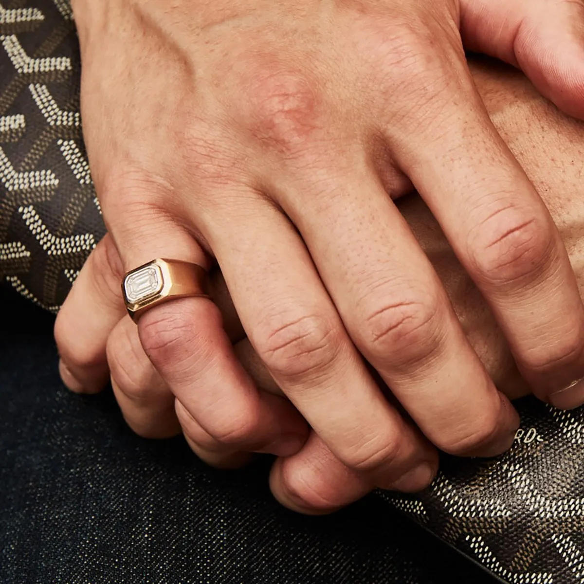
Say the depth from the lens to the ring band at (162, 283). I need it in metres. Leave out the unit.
0.259
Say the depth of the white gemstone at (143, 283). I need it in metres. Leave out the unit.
0.260
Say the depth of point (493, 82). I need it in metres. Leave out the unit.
0.285
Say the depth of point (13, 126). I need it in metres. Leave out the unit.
0.322
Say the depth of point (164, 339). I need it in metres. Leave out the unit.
0.257
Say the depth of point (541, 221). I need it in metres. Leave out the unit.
0.241
